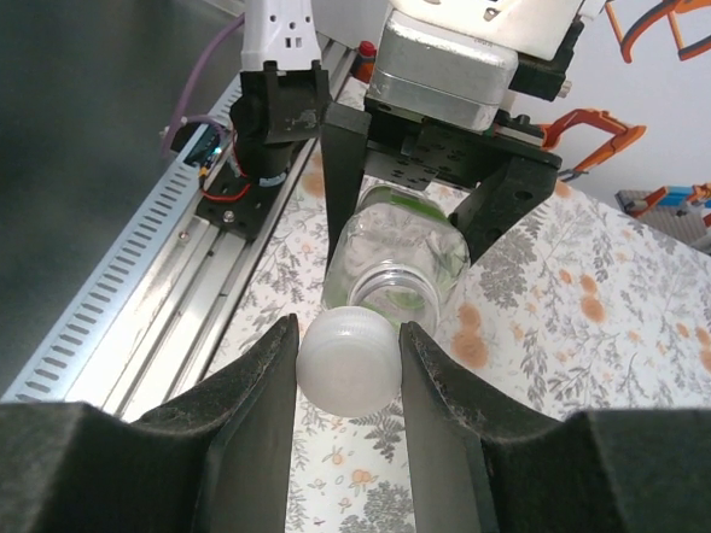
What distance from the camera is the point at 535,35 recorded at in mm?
139

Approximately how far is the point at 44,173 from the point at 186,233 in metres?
0.150

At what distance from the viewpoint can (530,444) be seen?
43mm

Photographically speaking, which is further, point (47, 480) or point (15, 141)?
point (15, 141)

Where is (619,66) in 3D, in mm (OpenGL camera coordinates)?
(377, 285, -674)

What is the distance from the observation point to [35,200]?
17.91 inches

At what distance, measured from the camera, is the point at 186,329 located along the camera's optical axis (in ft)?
1.448

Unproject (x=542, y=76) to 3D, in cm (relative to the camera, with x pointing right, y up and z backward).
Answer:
(5.7, 5.8, -14.5)

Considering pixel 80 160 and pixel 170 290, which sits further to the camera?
pixel 80 160

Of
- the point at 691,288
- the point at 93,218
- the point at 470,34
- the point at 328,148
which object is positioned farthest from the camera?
the point at 691,288

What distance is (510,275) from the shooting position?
620 millimetres

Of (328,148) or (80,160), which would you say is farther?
(80,160)

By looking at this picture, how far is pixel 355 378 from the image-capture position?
0.137 metres

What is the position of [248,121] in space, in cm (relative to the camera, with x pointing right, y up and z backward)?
(-10.4, 14.0, -45.8)

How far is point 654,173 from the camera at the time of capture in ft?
2.595

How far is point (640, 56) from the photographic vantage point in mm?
657

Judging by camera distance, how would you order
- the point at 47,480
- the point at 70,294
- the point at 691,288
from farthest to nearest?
1. the point at 691,288
2. the point at 70,294
3. the point at 47,480

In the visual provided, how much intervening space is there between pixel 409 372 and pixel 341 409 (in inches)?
1.22

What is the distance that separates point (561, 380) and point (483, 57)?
511 mm

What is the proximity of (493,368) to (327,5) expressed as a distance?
575 millimetres

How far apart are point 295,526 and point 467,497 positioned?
1.255 ft

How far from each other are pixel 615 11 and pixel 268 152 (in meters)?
0.500

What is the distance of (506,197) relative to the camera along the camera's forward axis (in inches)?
8.24
